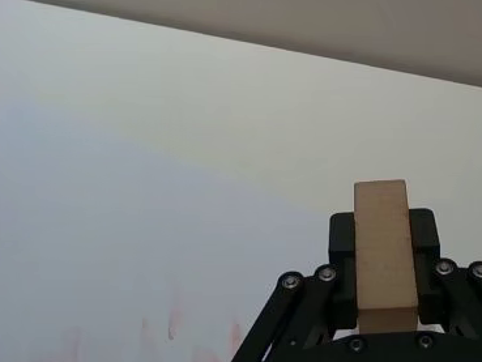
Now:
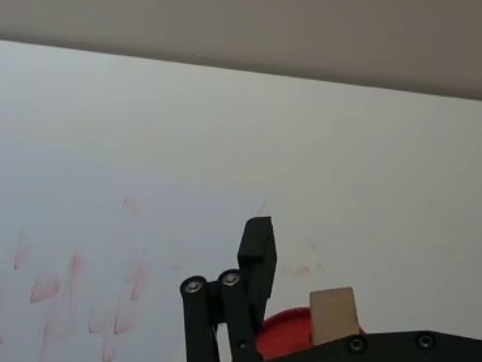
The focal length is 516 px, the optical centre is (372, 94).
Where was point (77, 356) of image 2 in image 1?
out of view
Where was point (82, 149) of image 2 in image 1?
[224, 177]
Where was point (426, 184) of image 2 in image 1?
out of view
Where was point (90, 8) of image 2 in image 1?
out of view
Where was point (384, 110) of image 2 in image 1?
out of view
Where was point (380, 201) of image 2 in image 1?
out of view
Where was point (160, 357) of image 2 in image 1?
out of view
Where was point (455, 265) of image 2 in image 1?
out of view
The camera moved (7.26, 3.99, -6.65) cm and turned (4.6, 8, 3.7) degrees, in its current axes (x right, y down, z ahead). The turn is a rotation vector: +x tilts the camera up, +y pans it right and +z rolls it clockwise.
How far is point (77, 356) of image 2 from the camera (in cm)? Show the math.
In image 1: out of view, so can't triangulate
Depth by eye ≈ 24.2 cm
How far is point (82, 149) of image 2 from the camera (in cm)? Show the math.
In image 1: (224, 177)
Lens distortion: small
Corrected for the turn = (224, 177) rotated by (-4.6, -8, -3.7) degrees = (146, 238)
Disparity in y = 238 - 149 = 89 px
Pixels from centre = 238 - 94 = 144 px
Depth = (focal length × move down - pixels from centre × move ahead) / disparity = (516 × 3.99 - 144 × (-6.65)) / 89 = (2058.84 - (-957.6)) / 89 = 3016.44 / 89 = 33.9 cm
